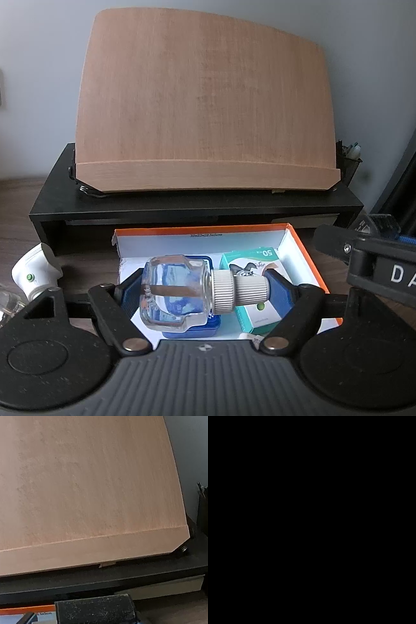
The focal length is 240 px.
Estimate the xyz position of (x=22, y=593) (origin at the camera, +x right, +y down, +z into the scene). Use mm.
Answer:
(-103, 92, 287)

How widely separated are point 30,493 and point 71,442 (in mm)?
96

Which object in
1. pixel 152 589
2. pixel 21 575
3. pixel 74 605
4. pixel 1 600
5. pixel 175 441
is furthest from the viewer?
pixel 175 441

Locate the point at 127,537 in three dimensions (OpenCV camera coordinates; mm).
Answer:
(31, 22, 320)

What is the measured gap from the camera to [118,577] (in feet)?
0.990

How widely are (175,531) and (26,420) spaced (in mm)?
276

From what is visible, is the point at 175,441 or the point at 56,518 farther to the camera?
the point at 175,441

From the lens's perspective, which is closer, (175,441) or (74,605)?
(74,605)

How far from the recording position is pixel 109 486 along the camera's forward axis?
13.51 inches

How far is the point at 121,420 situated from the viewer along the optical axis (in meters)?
0.359

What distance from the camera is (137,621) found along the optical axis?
0.113m

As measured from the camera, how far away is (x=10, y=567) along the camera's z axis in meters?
0.303

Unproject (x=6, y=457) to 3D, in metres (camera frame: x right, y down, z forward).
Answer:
(-0.142, -0.098, 0.339)

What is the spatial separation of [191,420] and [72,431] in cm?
24.5

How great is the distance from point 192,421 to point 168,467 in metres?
0.168

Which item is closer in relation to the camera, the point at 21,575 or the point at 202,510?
the point at 21,575

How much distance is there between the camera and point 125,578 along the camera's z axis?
0.984ft

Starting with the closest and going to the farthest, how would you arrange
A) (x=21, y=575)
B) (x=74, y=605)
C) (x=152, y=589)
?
(x=74, y=605)
(x=21, y=575)
(x=152, y=589)

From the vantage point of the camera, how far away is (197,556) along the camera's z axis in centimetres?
32.7

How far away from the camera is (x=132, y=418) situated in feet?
1.184

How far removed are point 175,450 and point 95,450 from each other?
7.65 inches

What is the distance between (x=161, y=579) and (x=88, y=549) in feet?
0.375

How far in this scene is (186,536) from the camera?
32.7 centimetres
